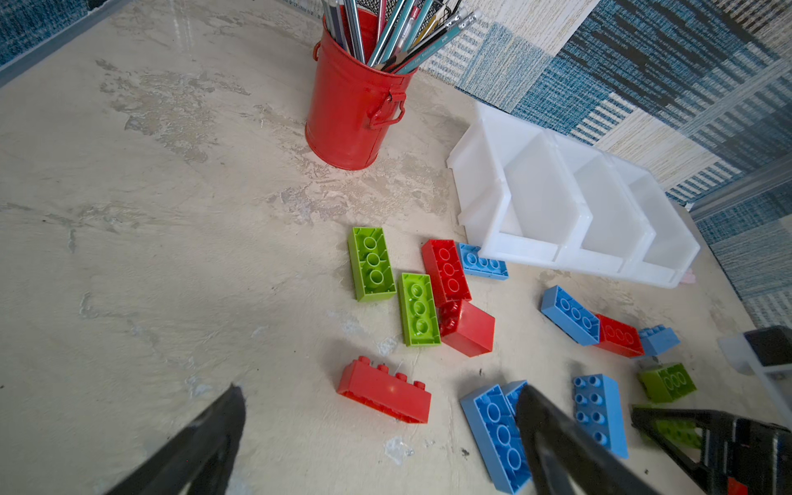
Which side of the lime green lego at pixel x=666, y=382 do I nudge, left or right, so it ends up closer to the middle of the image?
right
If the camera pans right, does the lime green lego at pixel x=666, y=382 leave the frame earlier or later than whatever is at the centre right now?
later
